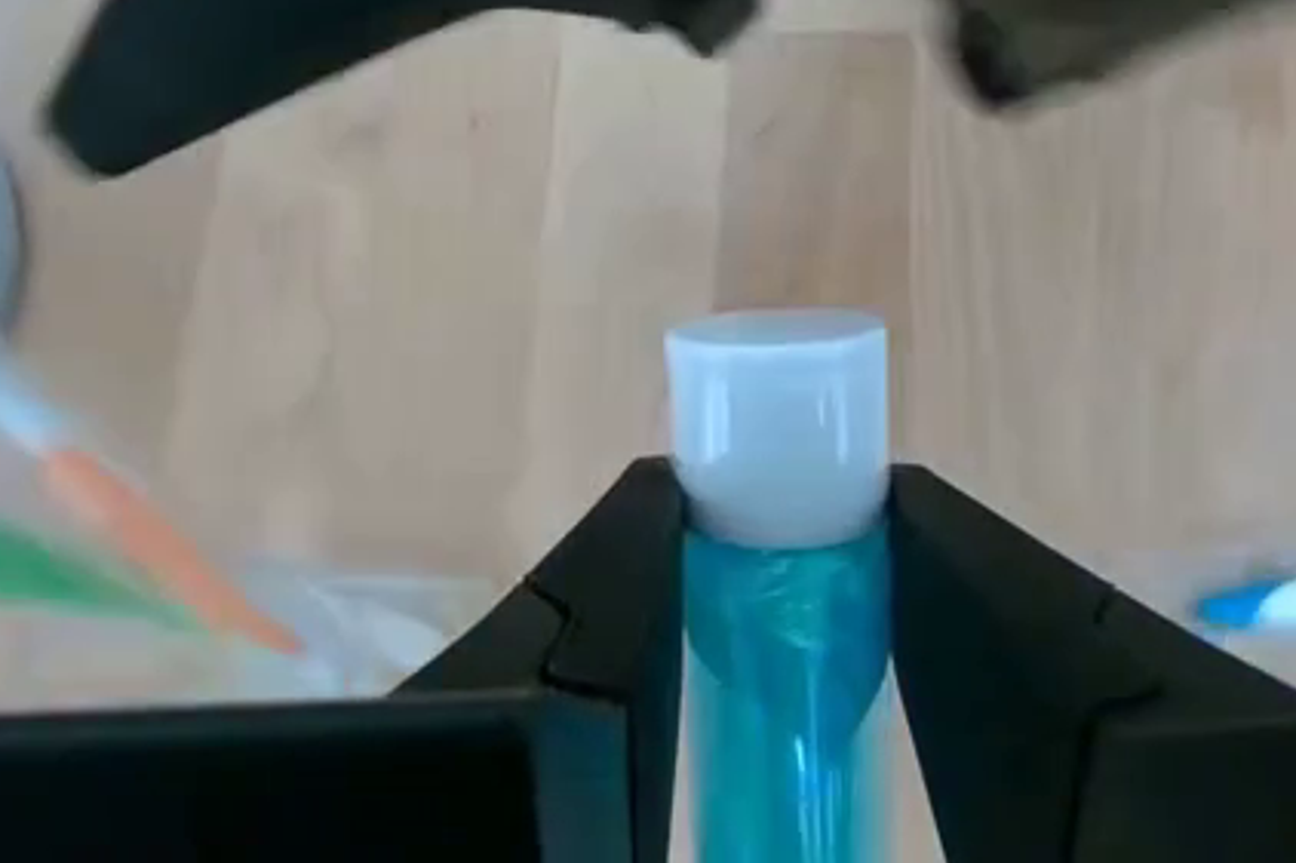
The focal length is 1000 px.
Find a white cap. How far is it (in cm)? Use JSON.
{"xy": [772, 373], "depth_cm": 9.3}
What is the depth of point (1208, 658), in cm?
6.4
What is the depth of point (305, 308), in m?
0.259
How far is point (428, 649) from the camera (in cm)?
23.5
